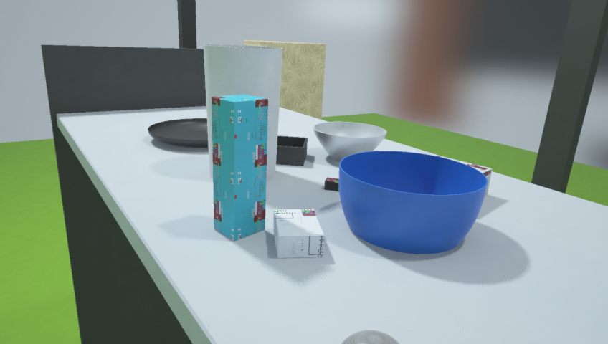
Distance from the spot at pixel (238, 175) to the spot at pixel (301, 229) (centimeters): 8
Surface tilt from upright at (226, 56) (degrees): 1
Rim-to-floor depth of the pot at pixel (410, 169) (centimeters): 6
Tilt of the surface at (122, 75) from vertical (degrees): 0
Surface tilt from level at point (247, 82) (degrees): 89
